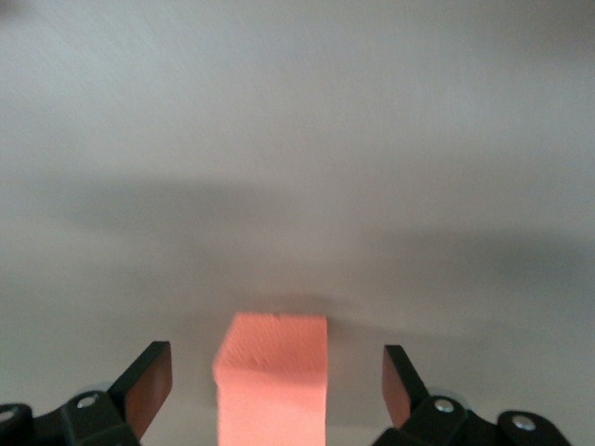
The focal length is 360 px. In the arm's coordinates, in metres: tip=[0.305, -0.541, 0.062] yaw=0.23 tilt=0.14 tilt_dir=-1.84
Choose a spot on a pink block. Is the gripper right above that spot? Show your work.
Pink block: pixel (271, 361)
Spot straight below the gripper: (291, 299)
Offset right in the picture ≈ -0.008 m
Offset up in the picture ≈ -0.017 m
Picture right, in the arm's axes = (cos(yaw), sin(yaw)) = (cos(0.23), sin(0.23)) = (0.974, 0.228)
Picture up, in the arm's axes = (-sin(yaw), cos(yaw)) = (-0.228, 0.974)
Move = offset right × picture right + offset up × picture up = -0.008 × (0.974, 0.228) + (-0.017) × (-0.228, 0.974) = (-0.004, -0.018) m
Target = tip + move = (0.305, -0.541) + (-0.004, -0.018) = (0.301, -0.559) m
Distance to move = √((-0.004)² + (-0.018)²) = 0.018 m
Lined up (within 0.02 m)? 0.018 < 0.02, so yes
